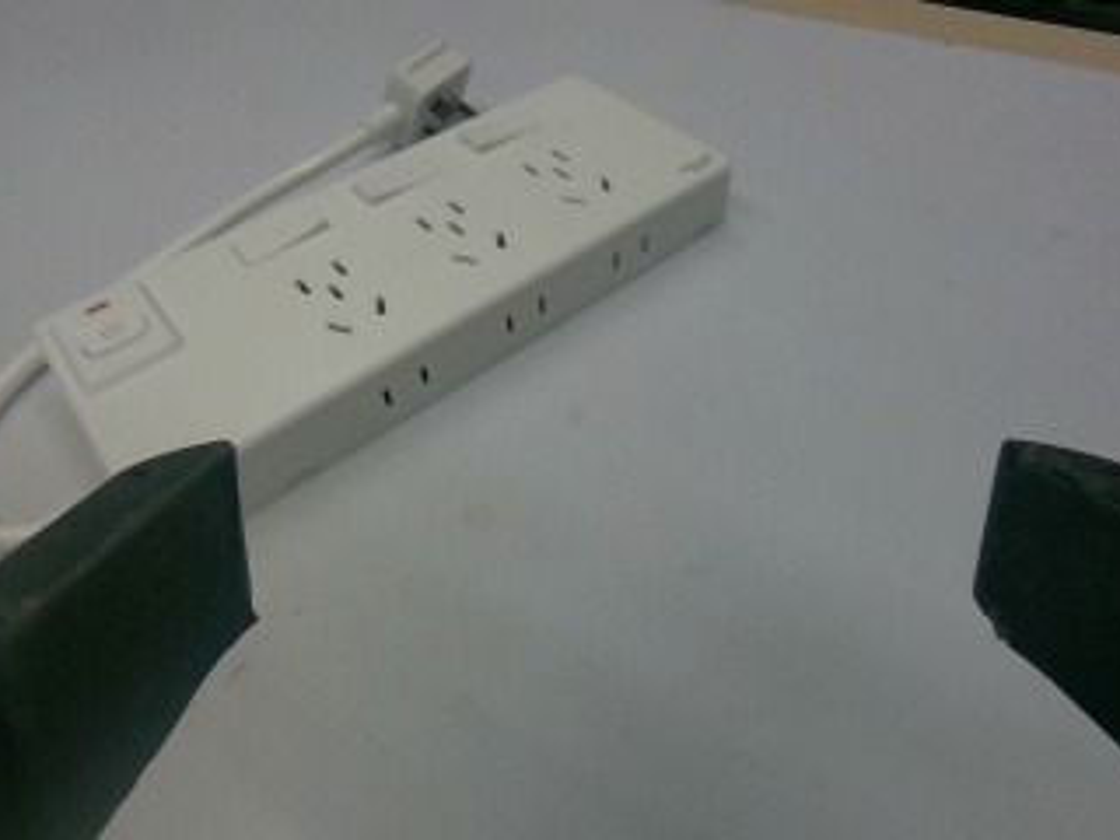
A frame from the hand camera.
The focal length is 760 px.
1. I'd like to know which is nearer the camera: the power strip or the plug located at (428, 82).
power strip
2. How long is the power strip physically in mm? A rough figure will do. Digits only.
209
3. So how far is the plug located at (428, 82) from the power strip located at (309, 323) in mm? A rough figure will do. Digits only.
125
